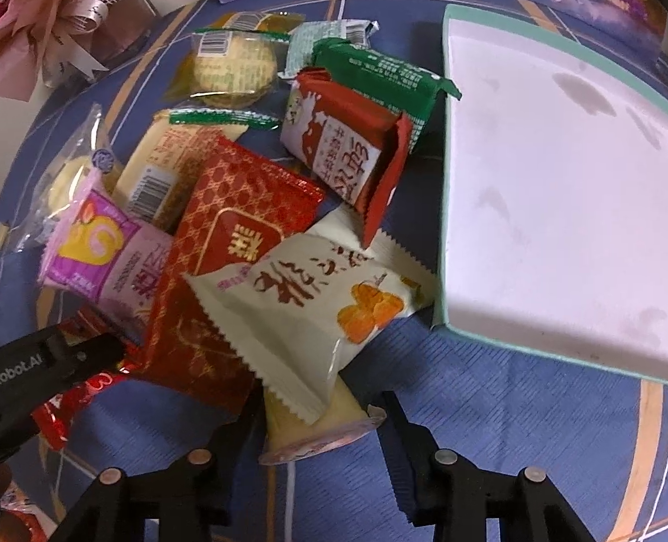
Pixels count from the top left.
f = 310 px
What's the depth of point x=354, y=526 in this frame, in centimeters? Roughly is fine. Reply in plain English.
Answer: That's 10 cm.
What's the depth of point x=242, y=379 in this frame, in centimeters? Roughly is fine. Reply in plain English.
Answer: That's 12 cm.
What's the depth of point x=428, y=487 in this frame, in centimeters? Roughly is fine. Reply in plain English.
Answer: That's 6 cm.
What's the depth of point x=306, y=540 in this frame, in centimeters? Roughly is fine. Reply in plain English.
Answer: That's 10 cm.
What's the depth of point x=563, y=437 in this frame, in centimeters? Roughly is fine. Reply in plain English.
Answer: That's 10 cm.
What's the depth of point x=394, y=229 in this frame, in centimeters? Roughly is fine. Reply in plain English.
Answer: That's 14 cm.
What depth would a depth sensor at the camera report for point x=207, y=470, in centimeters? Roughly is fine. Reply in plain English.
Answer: It's about 6 cm away.
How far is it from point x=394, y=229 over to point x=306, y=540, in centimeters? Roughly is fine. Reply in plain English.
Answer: Straight line: 16 cm.
